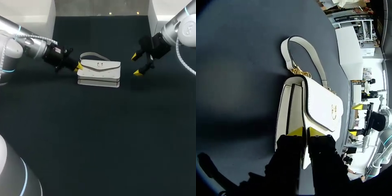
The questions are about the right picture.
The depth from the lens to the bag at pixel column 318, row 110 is 12.3 centimetres.
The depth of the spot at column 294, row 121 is 12.3 centimetres.
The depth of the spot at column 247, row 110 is 10.2 centimetres.
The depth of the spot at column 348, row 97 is 69.9 centimetres.
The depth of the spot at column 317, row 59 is 21.0 centimetres.
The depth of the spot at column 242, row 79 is 9.5 centimetres.
